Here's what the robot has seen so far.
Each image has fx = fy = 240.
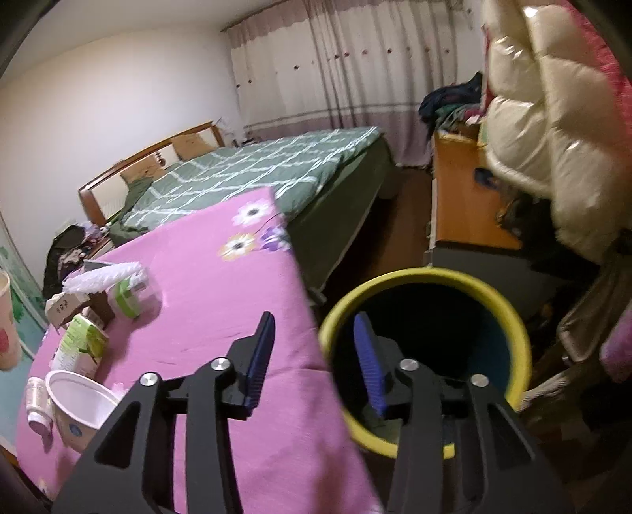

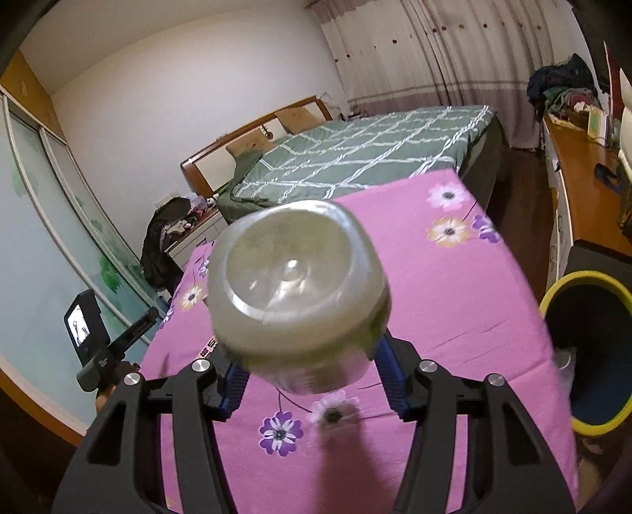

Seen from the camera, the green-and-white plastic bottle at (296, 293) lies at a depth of 72mm.
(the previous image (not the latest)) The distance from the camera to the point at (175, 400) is 61mm.
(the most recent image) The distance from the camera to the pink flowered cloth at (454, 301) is 226mm.
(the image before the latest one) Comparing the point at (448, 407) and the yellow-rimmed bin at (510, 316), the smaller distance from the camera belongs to the point at (448, 407).
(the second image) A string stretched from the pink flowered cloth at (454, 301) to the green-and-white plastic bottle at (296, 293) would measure 223mm.
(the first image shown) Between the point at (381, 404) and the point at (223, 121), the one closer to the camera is the point at (381, 404).
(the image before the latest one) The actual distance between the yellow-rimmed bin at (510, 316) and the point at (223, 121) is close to 3546mm.
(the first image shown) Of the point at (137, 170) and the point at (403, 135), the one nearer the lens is the point at (137, 170).
